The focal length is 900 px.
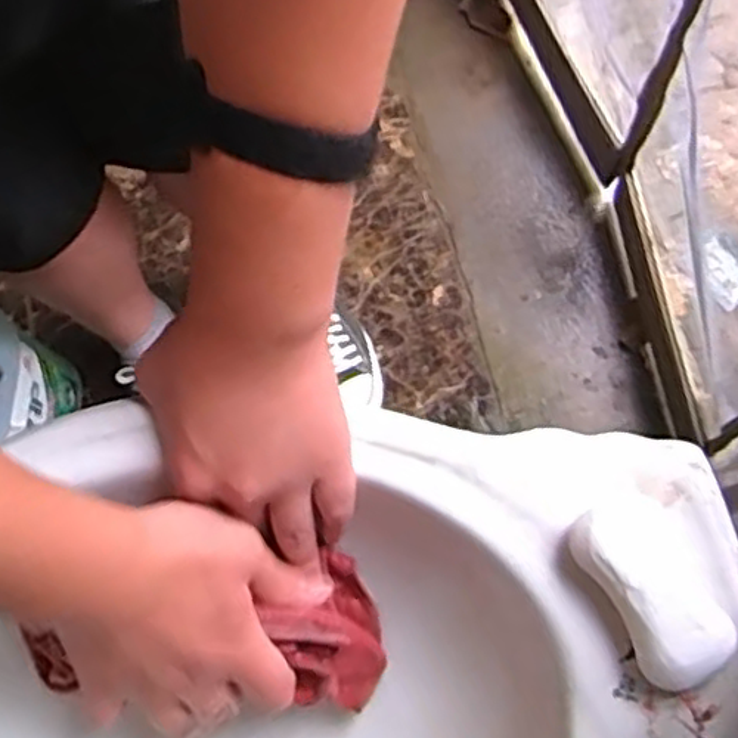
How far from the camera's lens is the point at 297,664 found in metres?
0.48

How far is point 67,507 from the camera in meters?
0.39

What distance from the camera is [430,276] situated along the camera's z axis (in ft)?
4.04

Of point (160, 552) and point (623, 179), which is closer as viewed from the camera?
point (160, 552)

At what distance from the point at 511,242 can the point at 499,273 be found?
4.8 cm

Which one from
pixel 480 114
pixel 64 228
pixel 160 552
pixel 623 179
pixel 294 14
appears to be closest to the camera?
pixel 294 14

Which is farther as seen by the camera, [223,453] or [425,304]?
[425,304]

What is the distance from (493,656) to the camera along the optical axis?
468 mm

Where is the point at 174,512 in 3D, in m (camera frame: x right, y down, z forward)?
(-0.094, 0.070, 0.437)

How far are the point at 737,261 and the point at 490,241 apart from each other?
350 millimetres

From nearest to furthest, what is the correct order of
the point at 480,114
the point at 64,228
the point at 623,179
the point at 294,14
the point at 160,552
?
the point at 294,14 < the point at 160,552 < the point at 64,228 < the point at 623,179 < the point at 480,114

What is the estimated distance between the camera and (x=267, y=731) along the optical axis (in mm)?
542

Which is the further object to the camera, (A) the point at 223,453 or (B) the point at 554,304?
(B) the point at 554,304

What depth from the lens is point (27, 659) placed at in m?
0.52

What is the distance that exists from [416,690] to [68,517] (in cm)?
22.7

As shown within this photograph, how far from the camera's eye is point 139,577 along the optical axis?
0.41 meters

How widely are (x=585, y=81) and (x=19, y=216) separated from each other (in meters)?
0.78

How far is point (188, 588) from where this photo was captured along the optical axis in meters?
0.43

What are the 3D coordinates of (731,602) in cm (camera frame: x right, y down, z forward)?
(17.5, 11.3, 43.3)

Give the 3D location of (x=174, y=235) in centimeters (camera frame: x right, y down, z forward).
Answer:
(-27.0, -18.6, 124.9)

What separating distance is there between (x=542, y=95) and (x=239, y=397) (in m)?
1.00

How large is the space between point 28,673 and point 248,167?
338 millimetres

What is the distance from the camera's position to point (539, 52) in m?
1.26
